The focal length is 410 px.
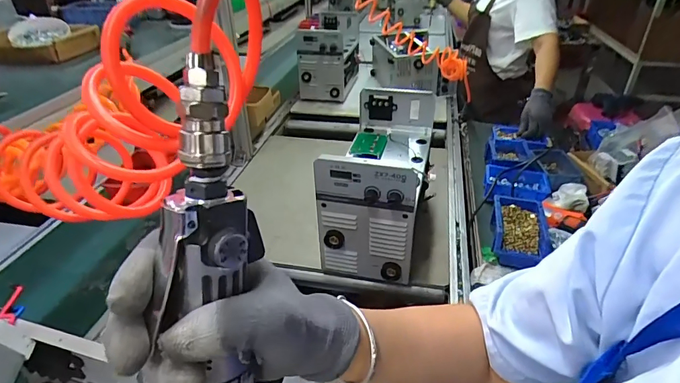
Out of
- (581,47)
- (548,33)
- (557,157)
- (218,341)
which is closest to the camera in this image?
(218,341)

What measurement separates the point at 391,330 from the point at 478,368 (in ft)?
0.301

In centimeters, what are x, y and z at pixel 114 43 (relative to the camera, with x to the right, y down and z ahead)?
(-11.1, -7.3, 20.1)

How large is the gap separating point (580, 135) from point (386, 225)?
2.966ft

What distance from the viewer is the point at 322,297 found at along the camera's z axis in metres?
0.276

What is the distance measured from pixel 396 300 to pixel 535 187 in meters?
0.474

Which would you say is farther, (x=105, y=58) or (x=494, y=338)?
(x=494, y=338)

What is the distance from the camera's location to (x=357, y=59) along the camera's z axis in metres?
1.926

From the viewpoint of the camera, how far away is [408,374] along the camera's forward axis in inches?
12.45

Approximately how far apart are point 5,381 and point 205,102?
37.6cm

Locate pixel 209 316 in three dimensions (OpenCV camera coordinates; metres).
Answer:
(-0.060, 0.058, 0.189)

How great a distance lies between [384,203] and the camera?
0.711 metres

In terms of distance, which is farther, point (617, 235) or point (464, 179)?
point (464, 179)

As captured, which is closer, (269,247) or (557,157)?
(269,247)

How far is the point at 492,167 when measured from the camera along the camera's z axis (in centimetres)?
106.2

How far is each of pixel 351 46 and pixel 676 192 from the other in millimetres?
1647

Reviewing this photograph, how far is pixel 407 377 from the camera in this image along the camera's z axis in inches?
12.59

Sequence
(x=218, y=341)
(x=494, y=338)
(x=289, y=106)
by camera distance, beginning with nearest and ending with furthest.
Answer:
(x=218, y=341) < (x=494, y=338) < (x=289, y=106)

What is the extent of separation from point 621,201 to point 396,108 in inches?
30.67

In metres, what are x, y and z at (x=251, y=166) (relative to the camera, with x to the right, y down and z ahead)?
(-0.274, -0.076, 1.268)

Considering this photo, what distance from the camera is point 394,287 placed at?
85.2cm

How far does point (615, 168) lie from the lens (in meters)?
1.013

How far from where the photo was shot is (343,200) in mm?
736
